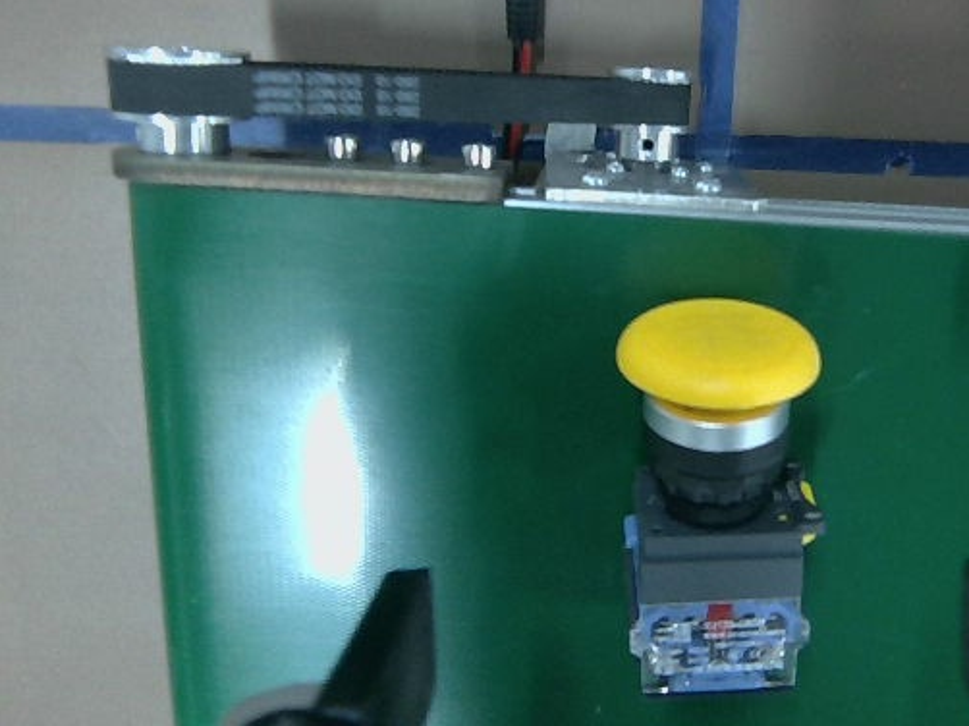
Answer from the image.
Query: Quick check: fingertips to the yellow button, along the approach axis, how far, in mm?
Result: 24
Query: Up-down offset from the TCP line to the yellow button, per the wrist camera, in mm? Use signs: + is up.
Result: +37
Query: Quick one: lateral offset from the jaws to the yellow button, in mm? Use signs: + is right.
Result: +6
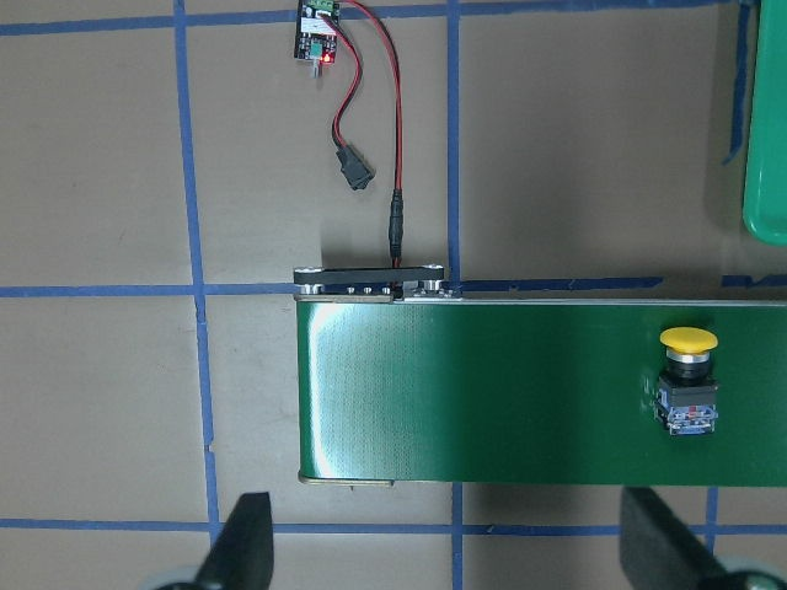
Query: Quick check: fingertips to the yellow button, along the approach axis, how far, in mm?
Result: 275
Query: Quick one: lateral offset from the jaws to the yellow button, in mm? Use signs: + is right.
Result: +205
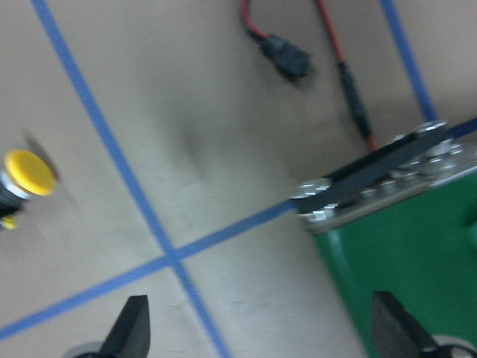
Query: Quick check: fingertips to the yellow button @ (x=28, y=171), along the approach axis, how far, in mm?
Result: 105
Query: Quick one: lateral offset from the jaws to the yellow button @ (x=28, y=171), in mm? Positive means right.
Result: -157
